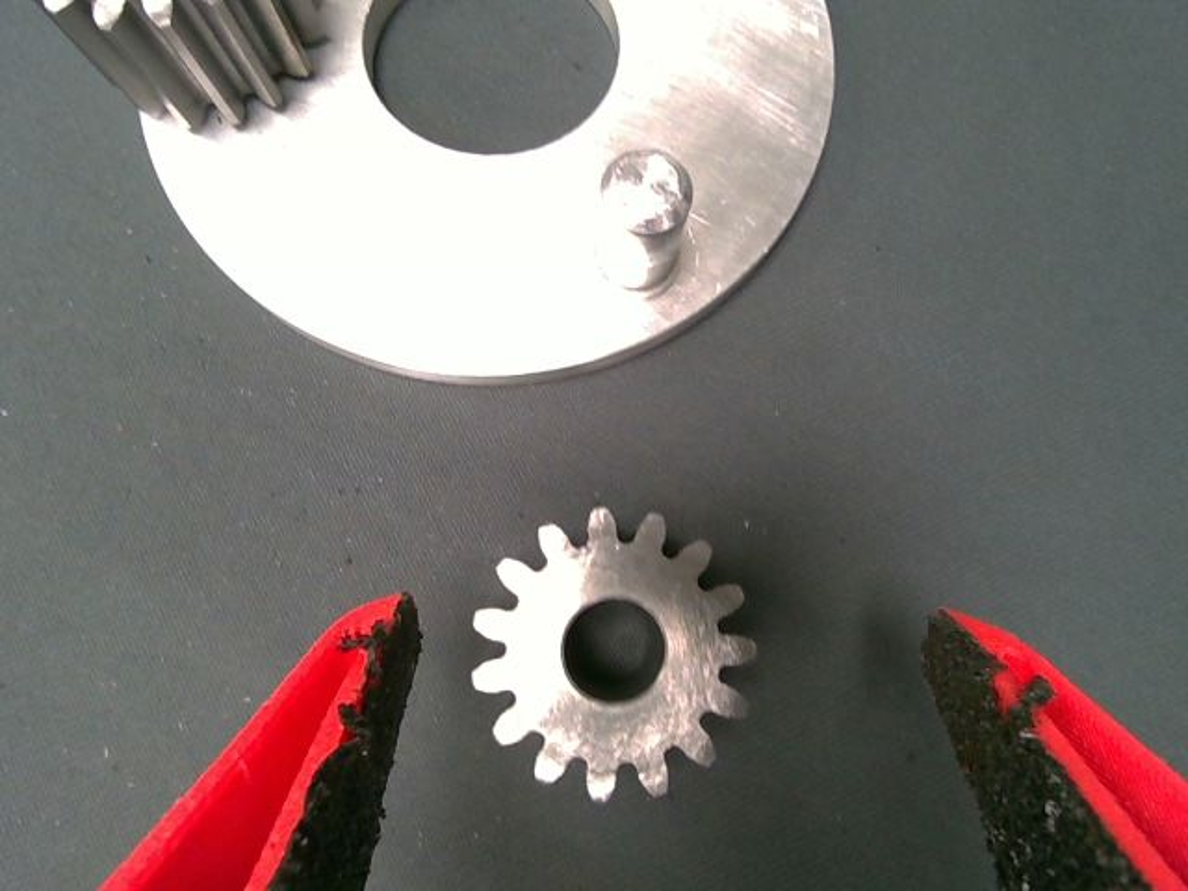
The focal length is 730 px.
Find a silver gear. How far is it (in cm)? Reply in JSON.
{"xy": [583, 728], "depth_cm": 10.2}
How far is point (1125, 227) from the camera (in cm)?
14.8
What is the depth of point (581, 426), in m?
0.134
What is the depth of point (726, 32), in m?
0.146
